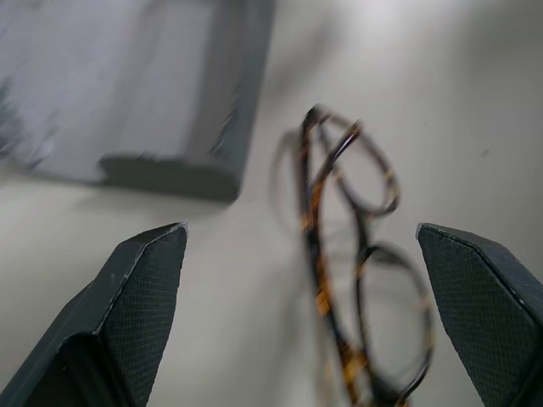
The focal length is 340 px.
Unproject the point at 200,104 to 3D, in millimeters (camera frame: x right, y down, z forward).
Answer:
(-35, -50, 167)

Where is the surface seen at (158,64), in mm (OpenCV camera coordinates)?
(-59, -74, 175)

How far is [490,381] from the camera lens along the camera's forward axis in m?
0.068

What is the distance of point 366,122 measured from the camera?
0.561ft

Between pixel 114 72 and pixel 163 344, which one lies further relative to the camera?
pixel 114 72

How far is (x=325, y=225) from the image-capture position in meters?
0.148

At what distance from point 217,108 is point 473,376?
0.480ft

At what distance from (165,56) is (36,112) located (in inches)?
2.67

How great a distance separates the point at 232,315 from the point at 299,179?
0.219ft

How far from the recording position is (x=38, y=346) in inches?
2.18

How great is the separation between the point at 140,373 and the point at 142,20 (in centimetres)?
18.9

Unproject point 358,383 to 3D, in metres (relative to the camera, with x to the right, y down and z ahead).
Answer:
(0.031, 0.065, 0.120)

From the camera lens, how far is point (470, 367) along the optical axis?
75 mm

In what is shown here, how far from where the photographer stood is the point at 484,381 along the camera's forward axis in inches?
2.76

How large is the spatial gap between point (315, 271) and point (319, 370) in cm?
3.7

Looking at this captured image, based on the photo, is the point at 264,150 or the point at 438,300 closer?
the point at 438,300

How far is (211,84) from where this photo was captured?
17.3 cm

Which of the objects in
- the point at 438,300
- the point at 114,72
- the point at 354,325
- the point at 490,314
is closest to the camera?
the point at 490,314

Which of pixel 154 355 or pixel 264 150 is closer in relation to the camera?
pixel 154 355

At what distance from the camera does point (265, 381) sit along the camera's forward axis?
0.120m

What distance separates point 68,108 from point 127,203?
0.194ft

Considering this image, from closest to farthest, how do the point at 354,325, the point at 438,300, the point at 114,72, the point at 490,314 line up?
1. the point at 490,314
2. the point at 438,300
3. the point at 354,325
4. the point at 114,72

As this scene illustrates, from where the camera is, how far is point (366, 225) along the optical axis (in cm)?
14.8
